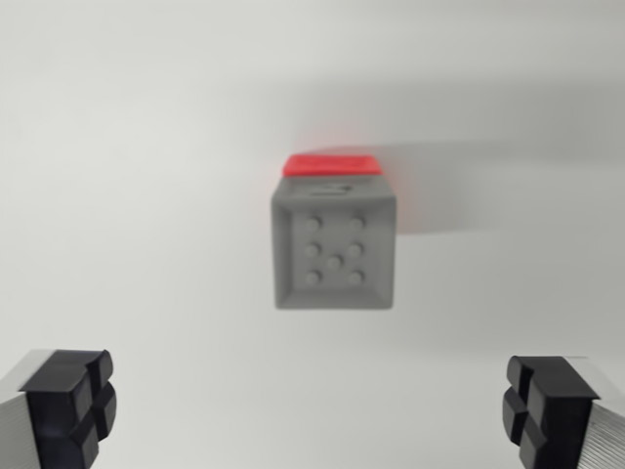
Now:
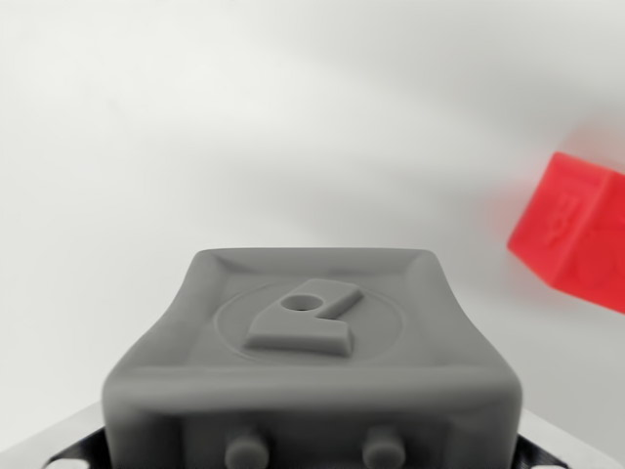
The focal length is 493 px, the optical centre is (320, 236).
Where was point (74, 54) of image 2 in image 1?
out of view
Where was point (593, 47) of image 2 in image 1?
[280, 71]
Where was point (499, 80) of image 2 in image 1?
[225, 119]
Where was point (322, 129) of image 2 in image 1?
[118, 197]
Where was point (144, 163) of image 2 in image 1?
[9, 264]
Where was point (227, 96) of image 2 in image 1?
[43, 198]
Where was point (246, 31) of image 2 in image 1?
[36, 150]
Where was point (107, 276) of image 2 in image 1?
[19, 351]
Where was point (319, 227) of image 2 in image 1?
[148, 266]
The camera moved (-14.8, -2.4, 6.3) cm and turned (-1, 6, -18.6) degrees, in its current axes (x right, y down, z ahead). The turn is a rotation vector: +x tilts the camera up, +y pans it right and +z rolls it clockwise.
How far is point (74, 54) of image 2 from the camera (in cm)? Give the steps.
In image 1: out of view, so can't triangulate
Estimated depth: about 23.5 cm
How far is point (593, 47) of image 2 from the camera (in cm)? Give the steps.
In image 1: (280, 71)
Lens distortion: small
Without the rotation = (280, 71) rotated by (1, -6, 18.6) degrees = (285, 48)
Shift in x = 285 - 593 = -308 px
Pixels from centre = 285 - 320 = -35 px
Depth = (focal length * move right - pixels from centre * move ahead) / shift = (493 * (-14.8) - (-35) * 6.3) / (-308) = (-7296.4 - (-220.5)) / (-308) = -7075.9 / (-308) = 23.0 cm
